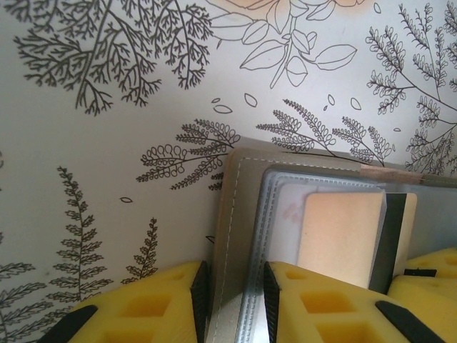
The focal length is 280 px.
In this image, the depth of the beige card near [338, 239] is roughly 105 mm.
